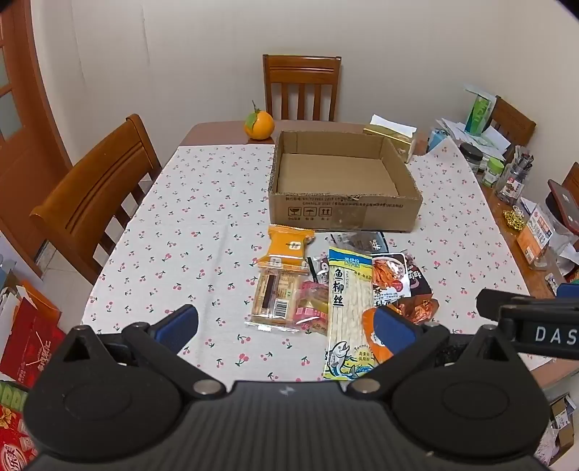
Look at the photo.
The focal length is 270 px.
- 3D distance between pixel (202, 165) and pixel (375, 270) (cm): 45.5
- pixel (375, 270) distance from viewpoint (cm): 37.5
- pixel (382, 315) or pixel (98, 138) in front: pixel (382, 315)
